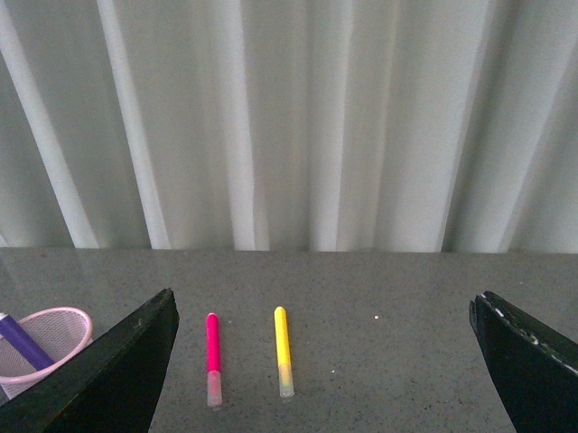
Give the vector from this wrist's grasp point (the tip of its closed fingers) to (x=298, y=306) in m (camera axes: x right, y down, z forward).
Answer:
(0.005, 0.103, 0.426)

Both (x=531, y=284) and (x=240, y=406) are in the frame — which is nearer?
(x=240, y=406)

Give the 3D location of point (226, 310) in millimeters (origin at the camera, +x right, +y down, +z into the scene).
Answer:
(-92, 131, 522)

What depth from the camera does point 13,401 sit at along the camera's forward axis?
6.2 cm

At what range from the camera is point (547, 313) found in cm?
50.9

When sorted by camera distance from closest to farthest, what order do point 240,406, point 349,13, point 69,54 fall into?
point 240,406 → point 349,13 → point 69,54

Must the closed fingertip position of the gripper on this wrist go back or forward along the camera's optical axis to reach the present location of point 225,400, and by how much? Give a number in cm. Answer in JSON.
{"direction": "forward", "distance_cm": 29.5}

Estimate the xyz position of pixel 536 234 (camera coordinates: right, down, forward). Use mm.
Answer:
(457, 24, 657)

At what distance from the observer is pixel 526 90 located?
0.51 m

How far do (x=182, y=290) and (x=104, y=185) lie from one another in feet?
0.84

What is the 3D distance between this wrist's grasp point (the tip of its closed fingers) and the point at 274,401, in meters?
0.34

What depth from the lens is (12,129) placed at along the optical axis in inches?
23.39

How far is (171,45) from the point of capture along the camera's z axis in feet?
1.69

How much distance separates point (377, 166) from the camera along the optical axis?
2.036 ft

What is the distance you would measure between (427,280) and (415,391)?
216 mm

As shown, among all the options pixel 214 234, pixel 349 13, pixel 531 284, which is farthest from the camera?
pixel 214 234

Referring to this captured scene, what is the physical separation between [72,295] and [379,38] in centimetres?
60.5

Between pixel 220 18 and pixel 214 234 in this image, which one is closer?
pixel 220 18

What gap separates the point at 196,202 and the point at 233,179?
0.10 m

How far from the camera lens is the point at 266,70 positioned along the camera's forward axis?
523 mm

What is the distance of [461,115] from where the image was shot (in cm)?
52.8

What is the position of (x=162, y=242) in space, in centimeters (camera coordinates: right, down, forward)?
(-23.5, 3.9, 66.3)

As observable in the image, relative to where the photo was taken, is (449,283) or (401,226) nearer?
(449,283)

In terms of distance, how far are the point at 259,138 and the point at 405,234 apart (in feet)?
1.06

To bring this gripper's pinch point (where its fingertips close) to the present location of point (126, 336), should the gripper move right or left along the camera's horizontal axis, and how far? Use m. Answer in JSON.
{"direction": "left", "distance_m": 0.043}

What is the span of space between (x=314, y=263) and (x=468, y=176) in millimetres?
305

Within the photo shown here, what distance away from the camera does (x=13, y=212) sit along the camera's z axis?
660 mm
